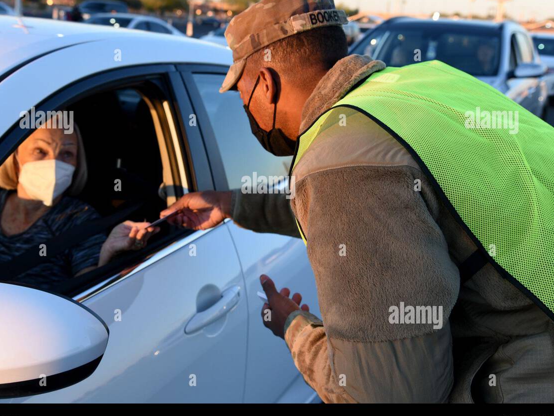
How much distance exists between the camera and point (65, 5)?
47661 mm

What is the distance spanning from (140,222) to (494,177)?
1313 mm

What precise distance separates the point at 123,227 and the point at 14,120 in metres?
0.62

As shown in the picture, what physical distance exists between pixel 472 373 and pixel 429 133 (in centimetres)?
49

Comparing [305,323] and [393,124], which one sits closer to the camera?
[393,124]

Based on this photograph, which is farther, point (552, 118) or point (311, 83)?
point (552, 118)

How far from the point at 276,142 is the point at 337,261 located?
2.12 ft

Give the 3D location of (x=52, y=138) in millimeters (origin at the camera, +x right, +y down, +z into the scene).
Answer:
(-790, -245, 2273)

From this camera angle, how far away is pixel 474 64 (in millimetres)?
7656

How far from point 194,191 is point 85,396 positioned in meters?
0.89

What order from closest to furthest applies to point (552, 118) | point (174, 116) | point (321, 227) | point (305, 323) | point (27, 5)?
point (321, 227) < point (305, 323) < point (174, 116) < point (552, 118) < point (27, 5)

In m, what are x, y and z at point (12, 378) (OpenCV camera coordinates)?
(-0.49, 0.32, 1.20)

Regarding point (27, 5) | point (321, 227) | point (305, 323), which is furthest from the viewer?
point (27, 5)

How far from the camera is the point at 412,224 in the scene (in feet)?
3.76

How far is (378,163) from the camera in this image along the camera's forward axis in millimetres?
1185

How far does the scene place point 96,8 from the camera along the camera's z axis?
31.3 metres

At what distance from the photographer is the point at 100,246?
2.16m

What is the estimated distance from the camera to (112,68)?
1.95 m

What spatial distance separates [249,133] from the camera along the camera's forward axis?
105 inches

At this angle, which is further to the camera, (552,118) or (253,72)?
(552,118)

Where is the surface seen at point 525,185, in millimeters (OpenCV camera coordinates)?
(477, -43, 1253)

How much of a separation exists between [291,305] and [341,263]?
0.50 m

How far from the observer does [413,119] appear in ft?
4.11
